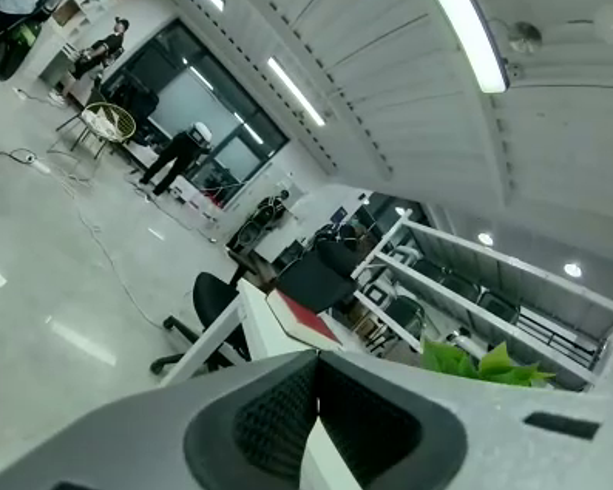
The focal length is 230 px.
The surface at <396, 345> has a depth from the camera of 288 cm.
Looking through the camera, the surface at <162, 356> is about 112 cm away.
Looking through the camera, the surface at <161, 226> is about 262 cm away.
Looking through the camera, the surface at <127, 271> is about 146 cm away.
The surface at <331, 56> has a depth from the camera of 231 cm.
